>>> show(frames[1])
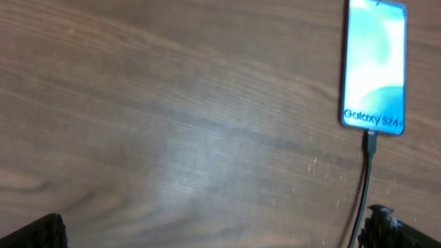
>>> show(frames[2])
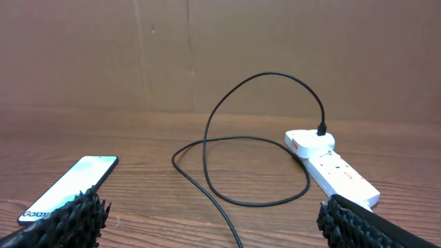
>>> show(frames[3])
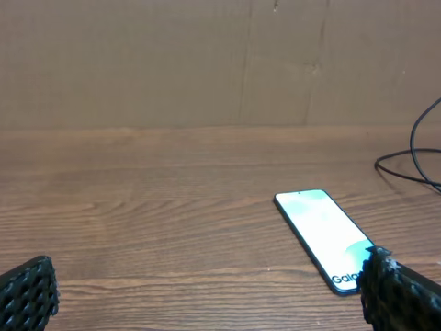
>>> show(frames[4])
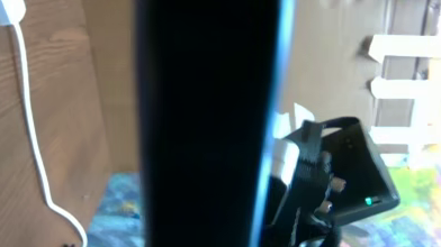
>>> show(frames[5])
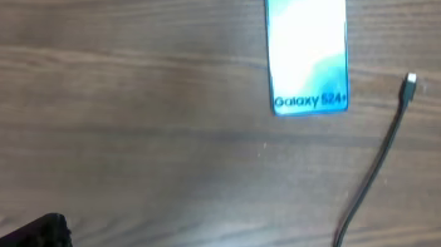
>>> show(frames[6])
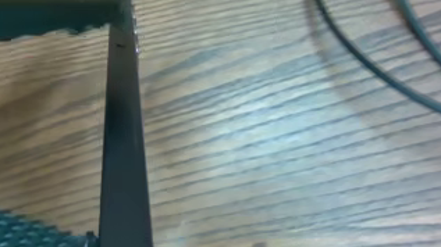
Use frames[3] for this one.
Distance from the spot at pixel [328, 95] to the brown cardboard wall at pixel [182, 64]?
Close to 12.3 inches.
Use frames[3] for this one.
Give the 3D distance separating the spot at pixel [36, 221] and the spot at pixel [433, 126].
That's roughly 31.1 inches.
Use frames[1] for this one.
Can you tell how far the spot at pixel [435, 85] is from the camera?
About 14.0 inches.
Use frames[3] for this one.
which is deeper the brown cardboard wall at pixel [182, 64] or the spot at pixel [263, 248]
the brown cardboard wall at pixel [182, 64]
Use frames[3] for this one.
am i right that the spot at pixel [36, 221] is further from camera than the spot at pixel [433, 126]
Nope
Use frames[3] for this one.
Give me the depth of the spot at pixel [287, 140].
23.1 inches from the camera.
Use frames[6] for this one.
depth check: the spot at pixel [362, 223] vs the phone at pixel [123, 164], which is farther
That's the spot at pixel [362, 223].
